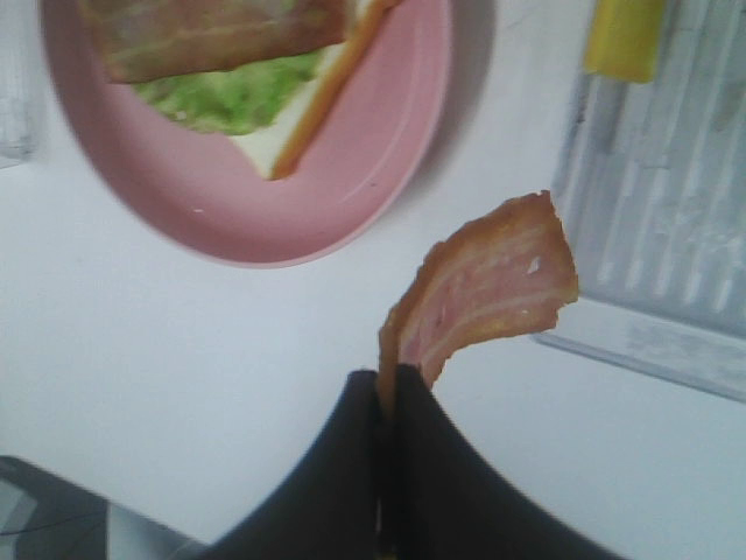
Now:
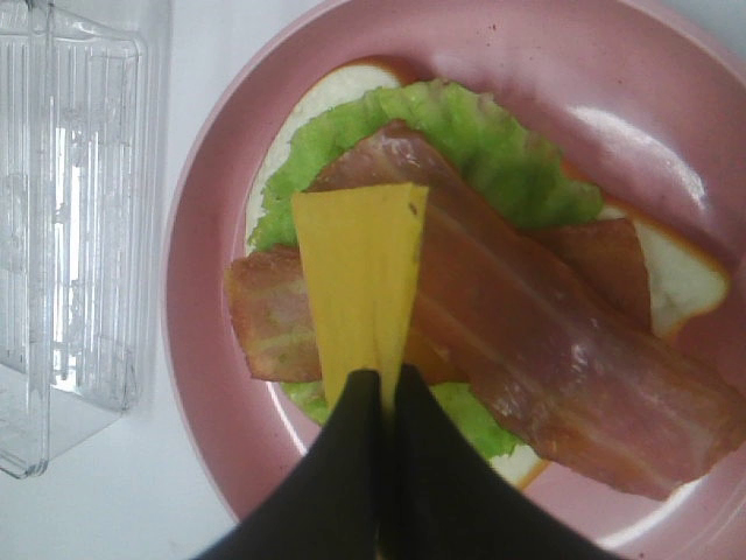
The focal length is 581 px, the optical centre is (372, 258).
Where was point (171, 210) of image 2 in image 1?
out of view
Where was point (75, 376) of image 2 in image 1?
out of view
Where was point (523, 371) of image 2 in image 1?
[279, 41]
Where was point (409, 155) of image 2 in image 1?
out of view
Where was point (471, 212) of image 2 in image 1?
out of view
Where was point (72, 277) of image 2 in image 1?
out of view
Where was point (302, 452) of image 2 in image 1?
[160, 158]
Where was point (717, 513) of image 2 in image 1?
[405, 144]
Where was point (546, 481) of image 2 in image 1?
[318, 151]
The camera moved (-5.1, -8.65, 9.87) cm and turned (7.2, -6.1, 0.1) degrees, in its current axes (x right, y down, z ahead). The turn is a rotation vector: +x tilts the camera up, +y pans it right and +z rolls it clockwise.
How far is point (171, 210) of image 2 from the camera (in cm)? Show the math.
In image 1: out of view, so can't triangulate
Depth by eye ~ 20.5 cm
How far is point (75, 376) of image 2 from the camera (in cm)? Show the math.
In image 1: out of view, so can't triangulate
Depth by eye ~ 28.8 cm
